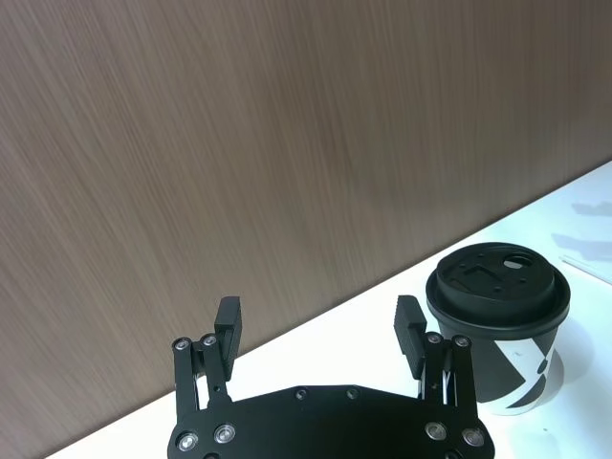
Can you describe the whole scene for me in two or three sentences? A black two-fingered gripper reaches in from the bottom of the view over a white surface. To the right stands a cup with a black lid and a black-and-white patterned side. Behind it all is a brown panel with a wood-grain look, and the view is tilted.
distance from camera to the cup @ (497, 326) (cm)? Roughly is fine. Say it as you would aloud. twenty-three centimetres
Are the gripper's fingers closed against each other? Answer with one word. No
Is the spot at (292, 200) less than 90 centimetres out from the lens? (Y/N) Y
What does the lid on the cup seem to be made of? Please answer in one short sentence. It seems to be made of plastic.
